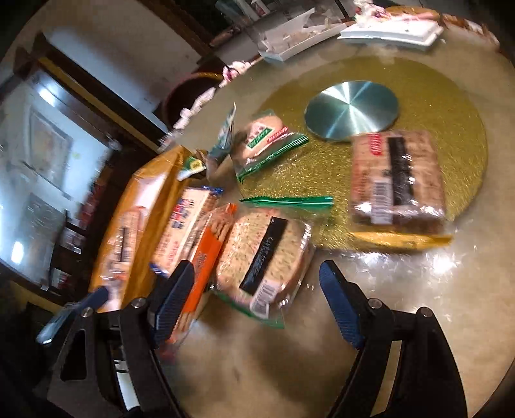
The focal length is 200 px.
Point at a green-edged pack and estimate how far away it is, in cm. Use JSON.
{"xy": [264, 257], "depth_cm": 13.2}
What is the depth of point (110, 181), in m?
1.012
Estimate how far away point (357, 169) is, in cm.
12.2
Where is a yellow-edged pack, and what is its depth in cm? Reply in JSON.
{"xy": [396, 179], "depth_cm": 10.0}
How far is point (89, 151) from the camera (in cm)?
104.0
